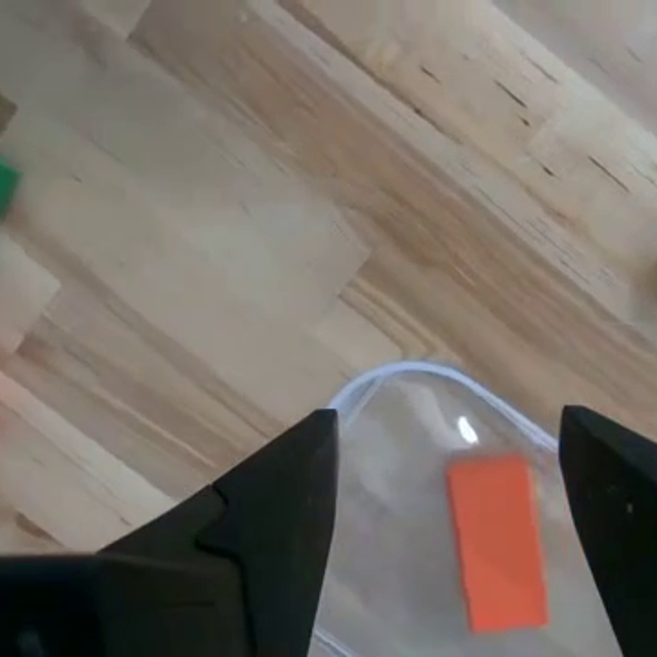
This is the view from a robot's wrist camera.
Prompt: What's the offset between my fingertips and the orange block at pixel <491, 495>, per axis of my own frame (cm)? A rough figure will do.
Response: right by 2 centimeters, down by 8 centimeters, forward by 9 centimeters

